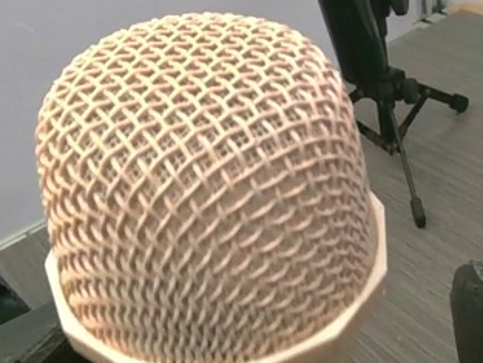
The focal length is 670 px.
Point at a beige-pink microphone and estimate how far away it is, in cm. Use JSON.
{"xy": [213, 210], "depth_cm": 7.7}
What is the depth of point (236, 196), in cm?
7.8
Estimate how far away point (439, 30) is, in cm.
80.5
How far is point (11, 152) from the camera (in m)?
0.660
